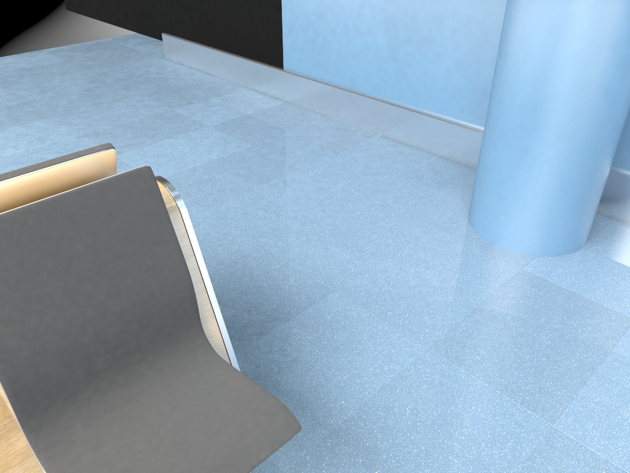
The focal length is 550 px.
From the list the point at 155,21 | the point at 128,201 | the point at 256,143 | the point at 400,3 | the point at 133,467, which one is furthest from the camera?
the point at 155,21

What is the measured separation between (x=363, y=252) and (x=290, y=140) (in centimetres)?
143

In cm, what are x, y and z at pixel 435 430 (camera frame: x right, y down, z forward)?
(39, 63, 177)

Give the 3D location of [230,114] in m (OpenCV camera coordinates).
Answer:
(-0.65, -0.93, 4.19)

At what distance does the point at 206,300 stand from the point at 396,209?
1623 mm

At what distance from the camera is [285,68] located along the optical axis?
4339 millimetres

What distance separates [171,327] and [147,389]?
0.17 m

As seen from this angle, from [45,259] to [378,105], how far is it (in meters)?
2.91

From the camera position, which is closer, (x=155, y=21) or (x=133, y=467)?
(x=133, y=467)

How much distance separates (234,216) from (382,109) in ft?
4.75

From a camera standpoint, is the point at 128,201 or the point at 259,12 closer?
the point at 128,201

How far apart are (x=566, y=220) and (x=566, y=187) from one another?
0.58ft

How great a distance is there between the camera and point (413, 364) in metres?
2.01

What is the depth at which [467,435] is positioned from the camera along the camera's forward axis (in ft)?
5.75

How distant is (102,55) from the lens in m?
5.62

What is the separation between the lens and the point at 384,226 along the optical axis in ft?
9.27

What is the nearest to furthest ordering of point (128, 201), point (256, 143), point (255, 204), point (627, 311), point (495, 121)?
1. point (128, 201)
2. point (627, 311)
3. point (495, 121)
4. point (255, 204)
5. point (256, 143)

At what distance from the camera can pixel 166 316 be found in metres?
1.43

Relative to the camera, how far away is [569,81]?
7.09 feet

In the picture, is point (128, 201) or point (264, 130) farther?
point (264, 130)

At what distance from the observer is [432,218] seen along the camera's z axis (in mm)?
2895

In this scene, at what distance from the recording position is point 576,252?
263cm

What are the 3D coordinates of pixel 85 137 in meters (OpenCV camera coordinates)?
(-1.60, -0.69, 3.80)
